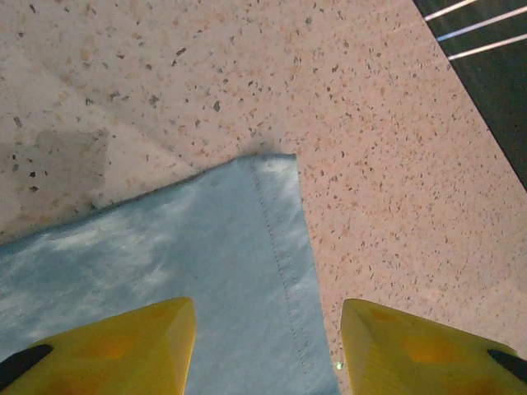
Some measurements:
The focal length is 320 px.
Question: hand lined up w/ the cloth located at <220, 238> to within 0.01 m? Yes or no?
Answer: no

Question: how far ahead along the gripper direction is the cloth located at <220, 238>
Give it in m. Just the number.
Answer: 0.057

